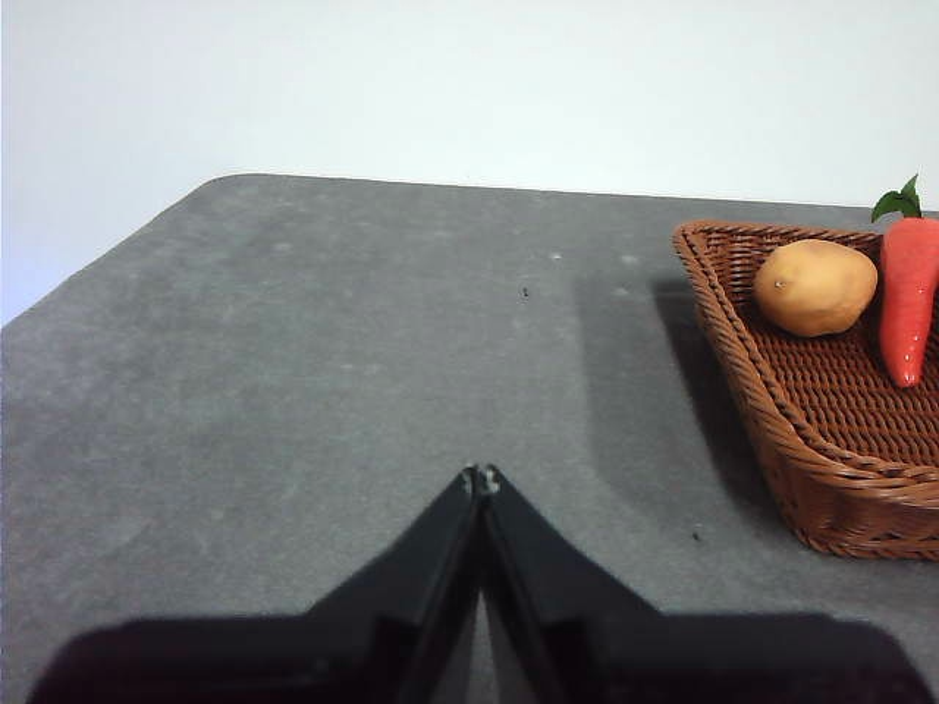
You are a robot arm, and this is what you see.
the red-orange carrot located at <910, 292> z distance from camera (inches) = 16.5
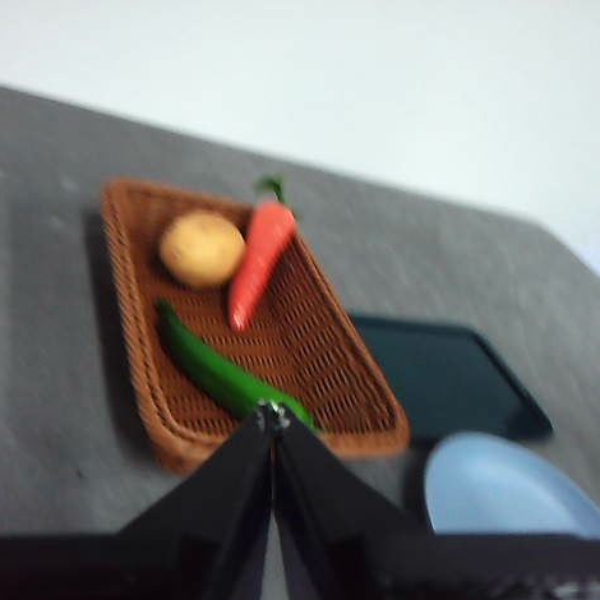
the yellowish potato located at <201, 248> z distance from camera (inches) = 18.6
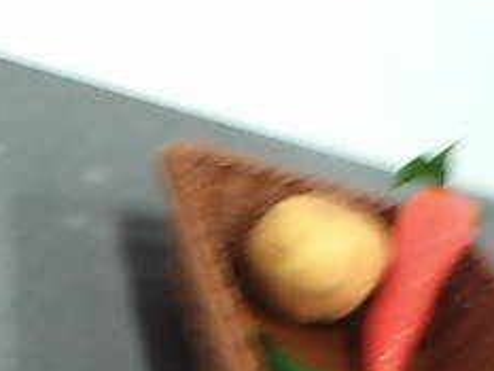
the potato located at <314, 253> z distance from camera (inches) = 18.0
